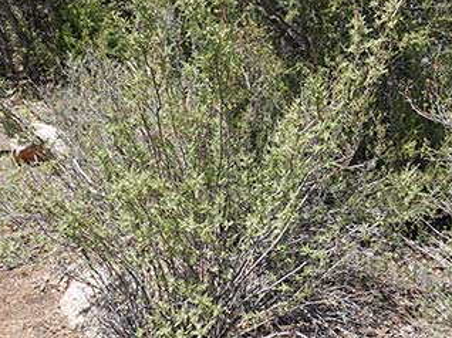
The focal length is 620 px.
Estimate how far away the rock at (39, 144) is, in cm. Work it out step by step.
Opposite edges: (9, 143), (65, 143)
Actual size ≈ 27.5 cm
Size in the image = 65 - 9 = 56 px
Distance = focal length · actual size / size in the image = 620 · 27.5 / 56 = 304.5 cm
